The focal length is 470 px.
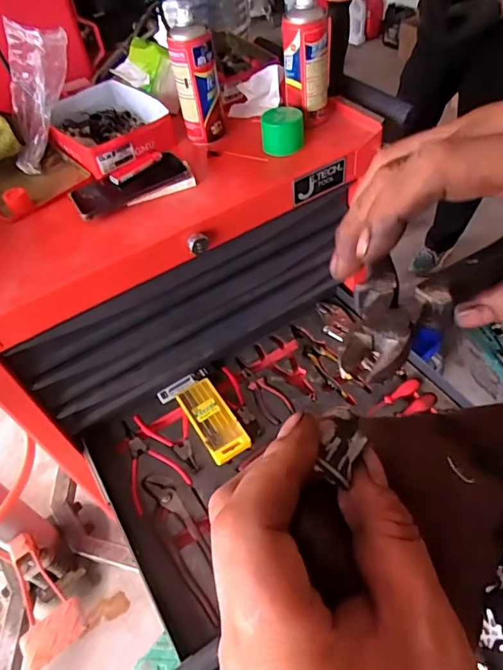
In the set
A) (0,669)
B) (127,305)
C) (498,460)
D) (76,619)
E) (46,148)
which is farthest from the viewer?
(0,669)

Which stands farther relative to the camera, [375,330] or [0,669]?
[0,669]

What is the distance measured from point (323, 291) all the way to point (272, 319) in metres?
0.113

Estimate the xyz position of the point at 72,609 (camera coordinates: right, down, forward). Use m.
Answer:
(-0.353, 0.543, 0.931)

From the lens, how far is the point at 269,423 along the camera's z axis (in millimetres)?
821

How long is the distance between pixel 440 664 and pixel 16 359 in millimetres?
615

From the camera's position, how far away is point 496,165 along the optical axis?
0.564 ft

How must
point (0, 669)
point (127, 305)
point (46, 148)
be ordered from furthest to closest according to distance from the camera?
point (0, 669) > point (46, 148) > point (127, 305)

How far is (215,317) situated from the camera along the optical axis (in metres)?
0.805

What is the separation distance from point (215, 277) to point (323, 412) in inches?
11.76

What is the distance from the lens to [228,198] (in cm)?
67.0

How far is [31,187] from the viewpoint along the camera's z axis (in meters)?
0.739

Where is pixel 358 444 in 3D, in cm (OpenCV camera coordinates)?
(3.8, 3.9, 16.8)

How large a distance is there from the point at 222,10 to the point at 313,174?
2008 millimetres

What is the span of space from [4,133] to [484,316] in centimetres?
77.0

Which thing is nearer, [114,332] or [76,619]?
[114,332]

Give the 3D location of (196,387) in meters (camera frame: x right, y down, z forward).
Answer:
(-0.100, 0.097, 0.864)

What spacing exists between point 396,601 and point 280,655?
0.043 metres

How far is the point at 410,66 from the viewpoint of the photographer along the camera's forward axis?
1.351 m

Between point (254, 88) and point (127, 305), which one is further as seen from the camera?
point (254, 88)

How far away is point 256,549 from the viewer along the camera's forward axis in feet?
0.432

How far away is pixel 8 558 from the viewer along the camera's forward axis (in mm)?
1115

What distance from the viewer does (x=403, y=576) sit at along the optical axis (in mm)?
150
